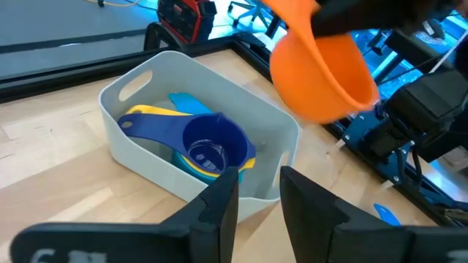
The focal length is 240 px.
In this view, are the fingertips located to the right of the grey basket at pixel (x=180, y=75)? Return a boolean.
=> True
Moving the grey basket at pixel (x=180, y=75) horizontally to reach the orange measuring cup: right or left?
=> right
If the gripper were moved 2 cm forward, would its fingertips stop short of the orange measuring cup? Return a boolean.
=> True
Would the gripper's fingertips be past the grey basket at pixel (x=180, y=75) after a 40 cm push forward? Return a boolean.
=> True
